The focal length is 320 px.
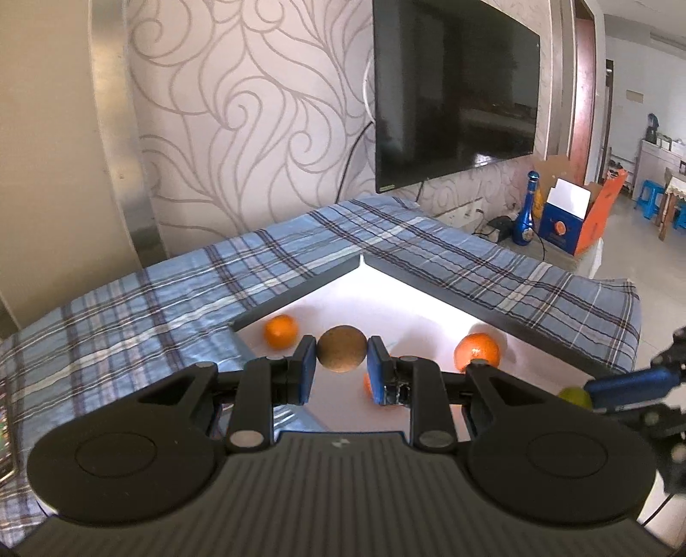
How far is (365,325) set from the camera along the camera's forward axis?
1.063ft

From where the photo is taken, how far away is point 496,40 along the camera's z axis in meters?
0.734

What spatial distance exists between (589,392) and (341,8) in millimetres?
765

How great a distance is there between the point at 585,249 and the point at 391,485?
63.54 inches

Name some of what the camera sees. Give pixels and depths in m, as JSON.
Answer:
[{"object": "brown kiwi", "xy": [341, 348], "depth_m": 0.145}, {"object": "box", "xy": [570, 223], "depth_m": 1.114}, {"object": "television", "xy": [455, 90], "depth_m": 0.715}, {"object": "white tray", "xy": [299, 289], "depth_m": 0.331}, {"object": "blue bottle", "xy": [528, 212], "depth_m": 1.161}]

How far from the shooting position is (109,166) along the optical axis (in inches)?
14.84

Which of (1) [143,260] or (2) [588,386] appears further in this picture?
(1) [143,260]

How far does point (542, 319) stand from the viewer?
305mm

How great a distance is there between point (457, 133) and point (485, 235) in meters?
0.585

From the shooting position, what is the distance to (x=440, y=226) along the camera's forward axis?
0.513 m

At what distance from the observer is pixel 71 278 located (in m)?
0.399

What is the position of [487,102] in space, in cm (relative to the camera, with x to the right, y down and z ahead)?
(45.1, -52.0, 82.6)

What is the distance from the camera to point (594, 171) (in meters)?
2.698

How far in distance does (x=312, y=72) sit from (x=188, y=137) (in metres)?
0.286

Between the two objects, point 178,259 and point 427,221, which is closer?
point 178,259

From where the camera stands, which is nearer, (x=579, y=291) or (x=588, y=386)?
(x=588, y=386)

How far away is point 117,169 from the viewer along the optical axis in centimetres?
38.6

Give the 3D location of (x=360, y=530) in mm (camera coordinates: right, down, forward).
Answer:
(3, 41, 38)
